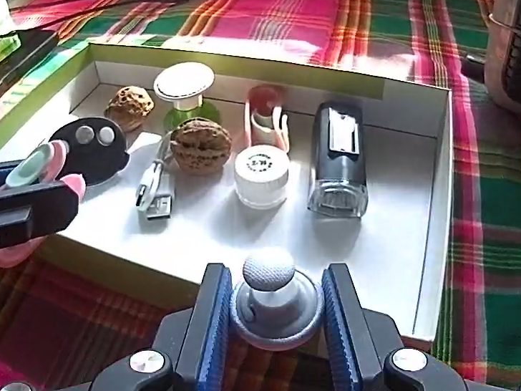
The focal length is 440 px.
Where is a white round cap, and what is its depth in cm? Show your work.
Position in the image: (189, 78)
Opposite edges: (153, 88), (213, 73)
Size in the image = √((213 − 153)² + (88 − 73)²) = 62 px
True size ≈ 3.5 cm
Depth = focal length × true size ÷ size in the image = 440 × 3.5 ÷ 62 = 24.8 cm
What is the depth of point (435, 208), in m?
0.197
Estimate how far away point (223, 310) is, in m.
0.102
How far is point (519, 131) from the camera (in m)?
0.250
